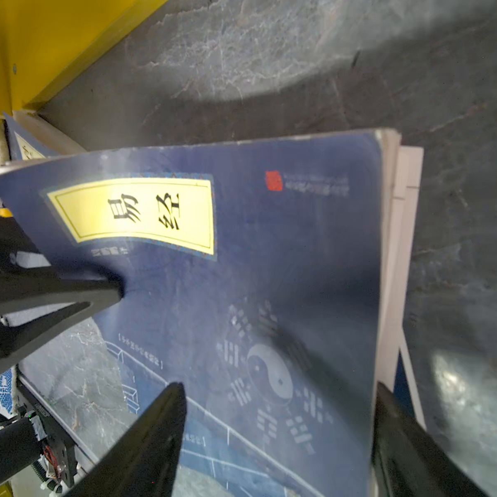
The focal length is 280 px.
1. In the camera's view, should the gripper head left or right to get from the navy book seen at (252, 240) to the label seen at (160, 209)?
left
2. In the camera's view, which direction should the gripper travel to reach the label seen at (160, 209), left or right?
left
